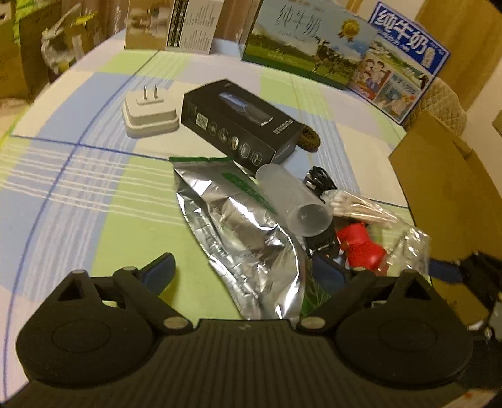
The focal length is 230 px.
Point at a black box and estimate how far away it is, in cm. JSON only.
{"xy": [236, 120], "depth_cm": 23.5}
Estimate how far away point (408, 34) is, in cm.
35.7
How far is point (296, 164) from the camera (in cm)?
28.9
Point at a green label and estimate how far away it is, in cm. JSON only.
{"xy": [239, 183], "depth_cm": 19.2}
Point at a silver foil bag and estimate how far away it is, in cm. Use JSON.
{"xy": [260, 262], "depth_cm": 16.2}
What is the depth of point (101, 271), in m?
0.152
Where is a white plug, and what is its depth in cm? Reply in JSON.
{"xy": [149, 112], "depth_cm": 23.1}
